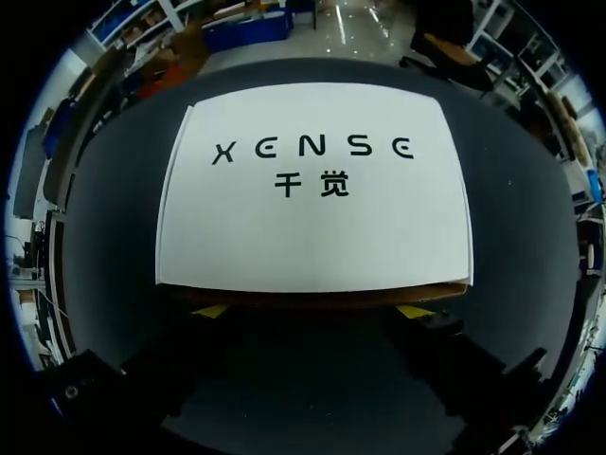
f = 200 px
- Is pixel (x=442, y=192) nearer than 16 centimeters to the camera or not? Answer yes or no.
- yes
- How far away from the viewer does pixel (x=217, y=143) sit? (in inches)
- approx. 4.2 inches
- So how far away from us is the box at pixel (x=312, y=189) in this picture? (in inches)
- approx. 4.2 inches
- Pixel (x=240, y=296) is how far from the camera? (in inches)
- approx. 4.1 inches
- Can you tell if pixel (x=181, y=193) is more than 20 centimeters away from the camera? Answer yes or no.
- no
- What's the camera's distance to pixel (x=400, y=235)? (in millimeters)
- approx. 101 millimeters
